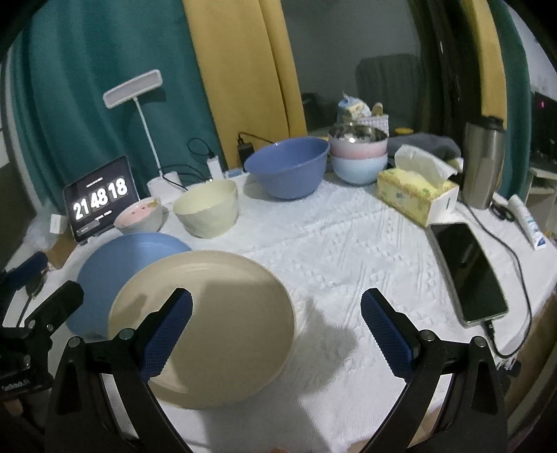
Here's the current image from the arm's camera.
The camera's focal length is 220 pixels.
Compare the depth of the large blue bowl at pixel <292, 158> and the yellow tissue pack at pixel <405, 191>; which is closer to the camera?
the yellow tissue pack
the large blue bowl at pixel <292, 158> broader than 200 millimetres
no
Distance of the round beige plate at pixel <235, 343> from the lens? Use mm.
about 186 millimetres
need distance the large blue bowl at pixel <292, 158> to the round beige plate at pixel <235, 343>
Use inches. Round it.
about 15 inches
